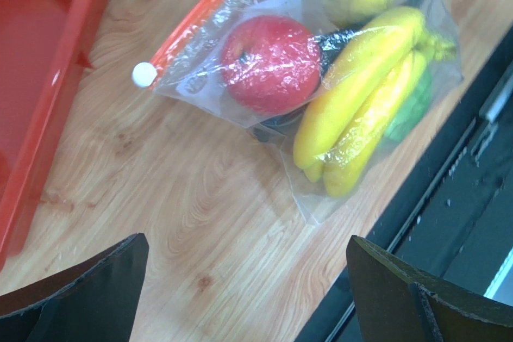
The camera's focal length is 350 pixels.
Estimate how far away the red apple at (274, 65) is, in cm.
26.9
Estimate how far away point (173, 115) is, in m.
0.381
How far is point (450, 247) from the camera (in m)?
0.412
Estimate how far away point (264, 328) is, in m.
0.379
